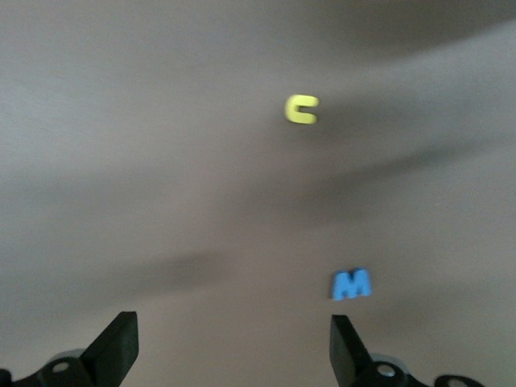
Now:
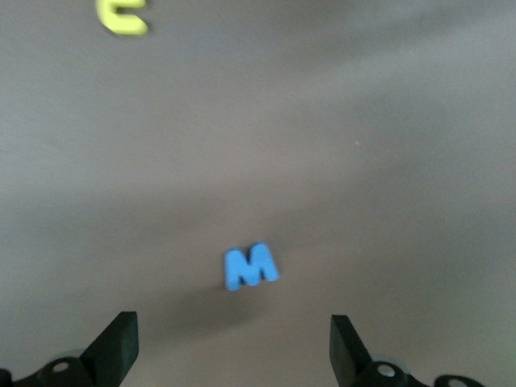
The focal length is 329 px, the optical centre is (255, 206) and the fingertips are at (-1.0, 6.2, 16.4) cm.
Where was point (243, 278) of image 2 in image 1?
[345, 293]
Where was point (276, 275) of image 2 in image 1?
[369, 291]
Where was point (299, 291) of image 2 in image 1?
[382, 305]
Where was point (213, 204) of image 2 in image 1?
[333, 238]
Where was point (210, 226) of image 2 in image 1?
[328, 254]
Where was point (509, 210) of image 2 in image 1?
out of view
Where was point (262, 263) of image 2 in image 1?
[361, 283]
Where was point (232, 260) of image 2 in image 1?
[340, 279]
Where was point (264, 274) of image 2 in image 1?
[361, 290]
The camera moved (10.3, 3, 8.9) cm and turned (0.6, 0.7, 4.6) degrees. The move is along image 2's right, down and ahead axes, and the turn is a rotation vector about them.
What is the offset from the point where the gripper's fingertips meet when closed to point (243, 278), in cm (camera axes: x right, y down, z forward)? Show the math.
Match in image 1: (345, 293)
Lens distortion: small
Without the rotation = (345, 293) rotated by (-0.6, -0.7, -4.6) degrees = (348, 289)
Shift in x = 348 − 243 = 105 px
Pixels from centre = 348 − 255 = 93 px
Depth = (focal length × move right − pixels from centre × move ahead) ÷ shift = (329 × 10.3 − 93 × 8.9) ÷ 105 = (3388.7 − 827.7) ÷ 105 = 2561 ÷ 105 = 24.4 cm
Right of the camera = (x − centre x) × depth ÷ focal length = (243 − 255) × 24.4 ÷ 329 = -0.9 cm
Down from the camera = (y − centre y) × depth ÷ focal length = (278 − 206) × 24.4 ÷ 329 = 5.3 cm
Offset = (right, down, depth) − fingertips = (-0.9, 5.3, 24.4) − (-1.0, 6.2, 16.4) = (0.1, -0.9, 8.0) cm
Would the fingertips close on that exact spot? no
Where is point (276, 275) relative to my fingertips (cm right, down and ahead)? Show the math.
Match in image 1: (369, 291)
Lens distortion: small
Without the rotation = (369, 291) rotated by (-0.6, -0.7, -4.6) degrees = (371, 285)
Shift in x = 371 − 276 = 95 px
Pixels from centre = 371 − 255 = 116 px
Depth = (focal length × move right − pixels from centre × move ahead) ÷ shift = (329 × 10.3 − 116 × 8.9) ÷ 95 = (3388.7 − 1032.4) ÷ 95 = 2356.3 ÷ 95 = 24.8 cm
Right of the camera = (x − centre x) × depth ÷ focal length = (276 − 255) × 24.8 ÷ 329 = 1.6 cm
Down from the camera = (y − centre y) × depth ÷ focal length = (275 − 206) × 24.8 ÷ 329 = 5.2 cm
Offset = (right, down, depth) − fingertips = (1.6, 5.2, 24.8) − (-1.0, 6.2, 16.4) = (2.6, -1.0, 8.4) cm
Would the fingertips close on that exact spot? no
